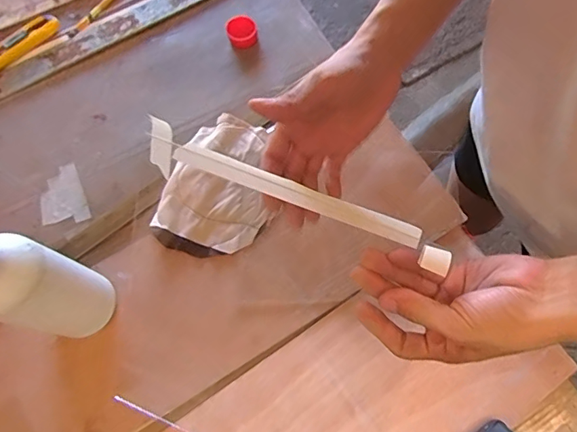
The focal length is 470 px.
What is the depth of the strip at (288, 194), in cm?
34.0
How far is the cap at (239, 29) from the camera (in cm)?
63.0
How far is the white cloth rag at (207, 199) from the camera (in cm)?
54.8
